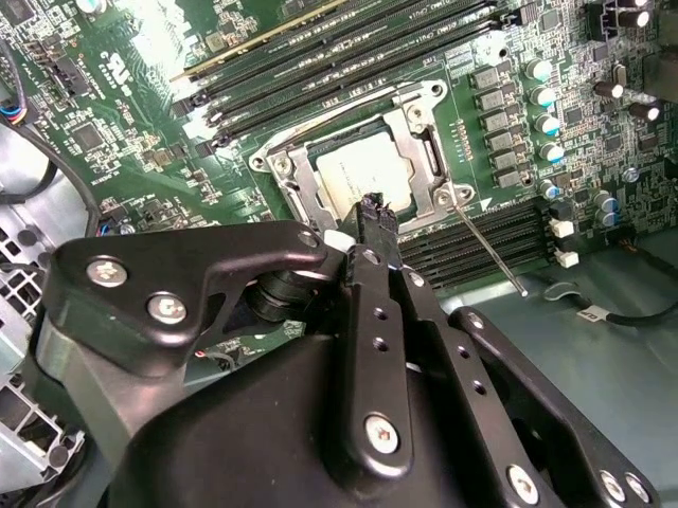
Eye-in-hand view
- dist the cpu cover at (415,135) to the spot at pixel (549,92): 6.2 centimeters
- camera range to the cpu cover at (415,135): 20.5 centimeters
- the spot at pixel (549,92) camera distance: 18.8 centimeters
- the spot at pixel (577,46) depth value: 18.6 centimeters
